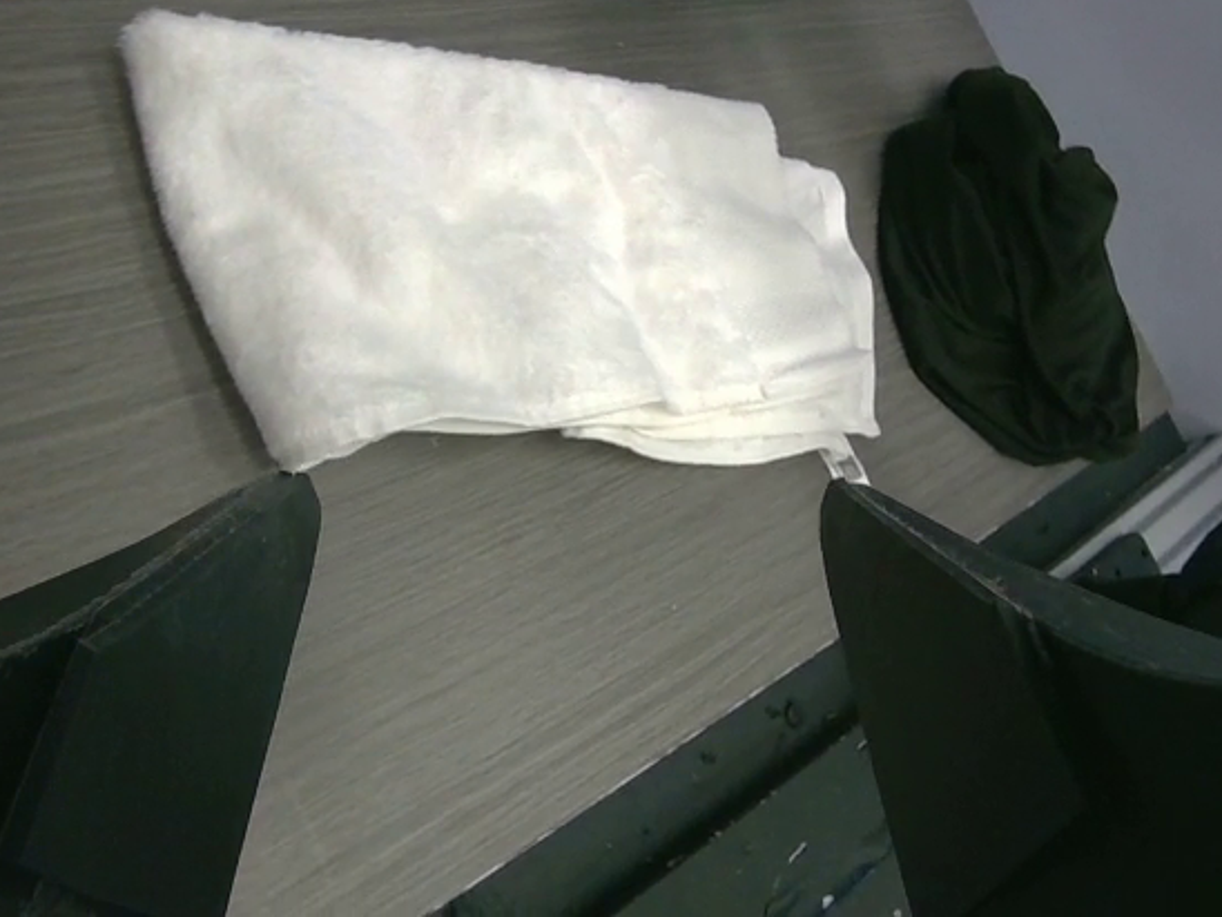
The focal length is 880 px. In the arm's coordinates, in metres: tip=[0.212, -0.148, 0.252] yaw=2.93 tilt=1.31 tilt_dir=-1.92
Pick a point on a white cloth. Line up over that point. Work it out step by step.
White cloth: at (424, 237)
Going straight down, the gripper lands at: (296, 644)
Offset right in the picture ≈ 0.025 m
Offset up in the picture ≈ 0.167 m
Picture right, in the arm's axes = (cos(yaw), sin(yaw)) = (cos(2.93), sin(2.93)) = (-0.978, 0.210)
Picture up, in the arm's axes = (-sin(yaw), cos(yaw)) = (-0.210, -0.978)
Move = offset right × picture right + offset up × picture up = 0.025 × (-0.978, 0.210) + 0.167 × (-0.210, -0.978) = (-0.060, -0.158) m
New position = tip + move = (0.212, -0.148) + (-0.060, -0.158) = (0.152, -0.306) m
Length of the move = √((-0.060)² + (-0.158)²) = 0.169 m
Lined up already (within 0.02 m)? 0.169 ≥ 0.02, so no
